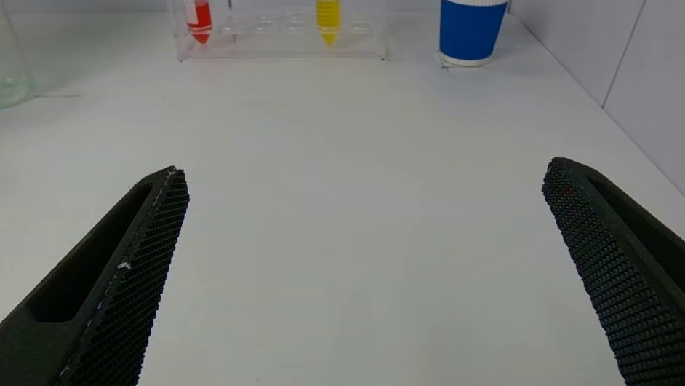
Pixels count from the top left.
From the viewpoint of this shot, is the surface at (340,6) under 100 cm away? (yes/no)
yes

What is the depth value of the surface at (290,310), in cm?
26.0 cm

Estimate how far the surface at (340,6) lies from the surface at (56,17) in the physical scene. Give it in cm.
42.2 cm

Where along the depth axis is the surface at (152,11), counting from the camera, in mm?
669 mm

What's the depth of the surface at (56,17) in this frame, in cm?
65.1 cm

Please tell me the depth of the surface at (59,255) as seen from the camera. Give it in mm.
289 mm

